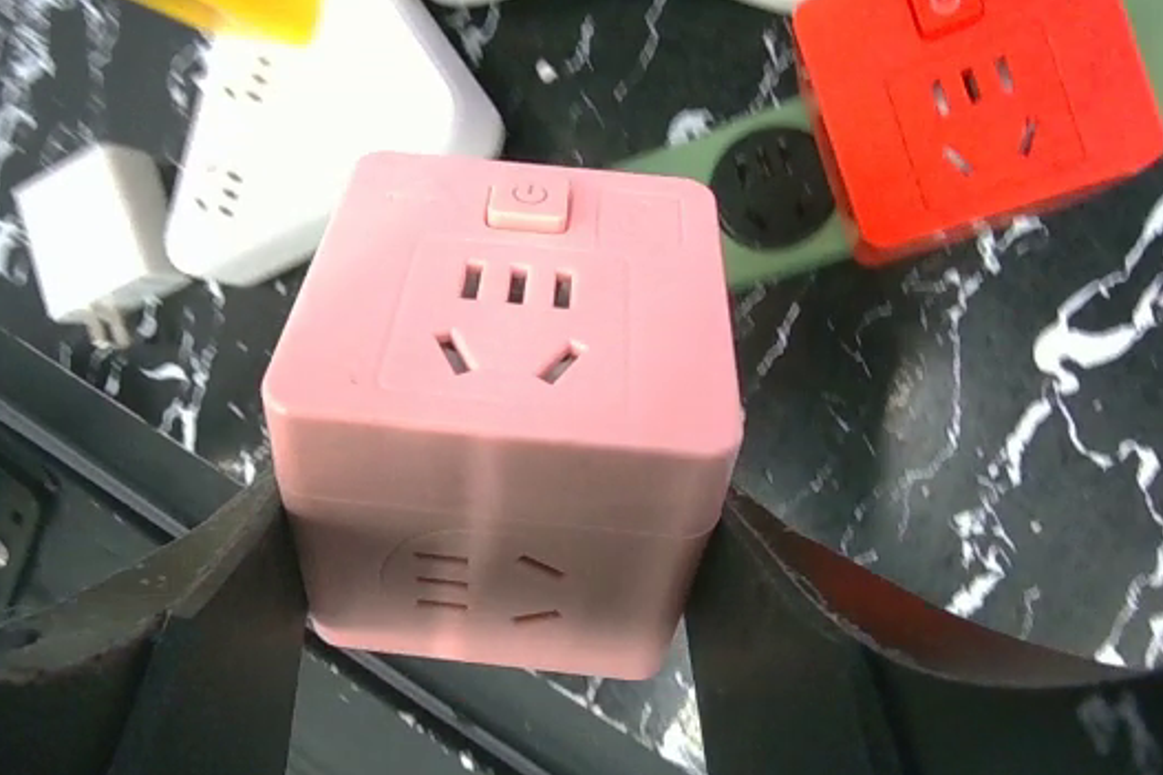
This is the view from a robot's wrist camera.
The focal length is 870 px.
Input: Excluding the object nearer the right edge of the view, which one remains, the white block strip or the pink cube plug?
(A) the white block strip (B) the pink cube plug
Output: (A)
Input: If this photo were mirrored by mistake, on which side of the white block strip would the pink cube plug appear, right or left?
(A) right (B) left
Output: (B)
Input: Moving the pink cube plug and the white block strip only sideways so that one eclipses the other as seen from the camera, which does the eclipsing, the pink cube plug or the white block strip?
(A) the pink cube plug (B) the white block strip
Output: (A)
Input: With view-space z negative in front of the camera, would the white block strip or the pink cube plug have a z of smaller magnitude? Choose the pink cube plug or the white block strip.
(A) the white block strip (B) the pink cube plug
Output: (B)
Input: If rows were numbered upward starting from the bottom edge, which of the white block strip or the pink cube plug would be in a lower-numbered row?
(A) the white block strip (B) the pink cube plug
Output: (B)
